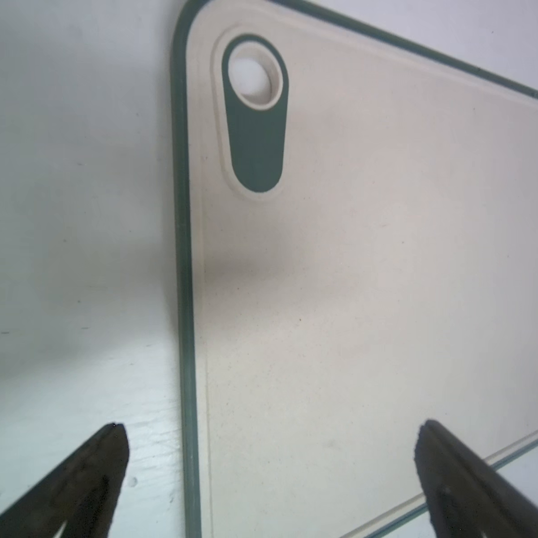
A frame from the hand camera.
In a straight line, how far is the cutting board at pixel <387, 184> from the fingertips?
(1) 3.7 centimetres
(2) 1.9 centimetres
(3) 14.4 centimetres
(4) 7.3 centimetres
3
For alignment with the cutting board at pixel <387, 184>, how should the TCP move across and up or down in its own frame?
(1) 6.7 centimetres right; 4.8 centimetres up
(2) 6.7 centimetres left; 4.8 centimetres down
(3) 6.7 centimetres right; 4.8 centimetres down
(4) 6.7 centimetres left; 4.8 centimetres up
1
